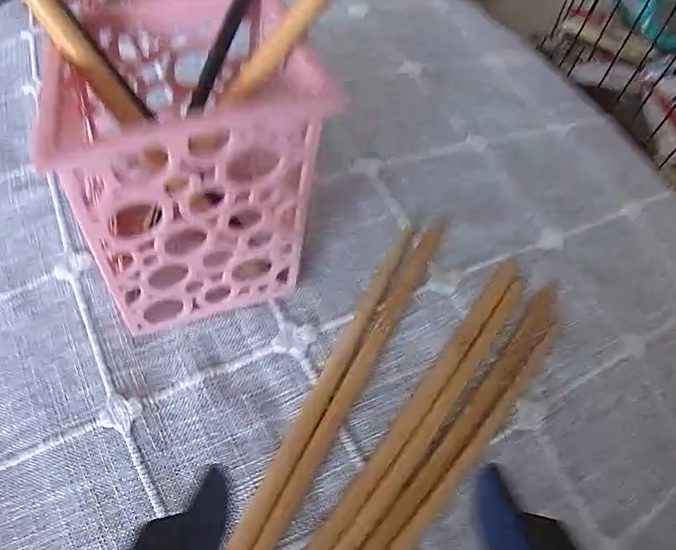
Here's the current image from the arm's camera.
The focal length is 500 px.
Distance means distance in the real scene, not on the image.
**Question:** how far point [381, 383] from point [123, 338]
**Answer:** 99 mm.

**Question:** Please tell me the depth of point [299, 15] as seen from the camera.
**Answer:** 126 mm.

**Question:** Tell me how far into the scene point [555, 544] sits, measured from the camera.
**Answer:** 75 mm.

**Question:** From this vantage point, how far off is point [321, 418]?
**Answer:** 173 mm.

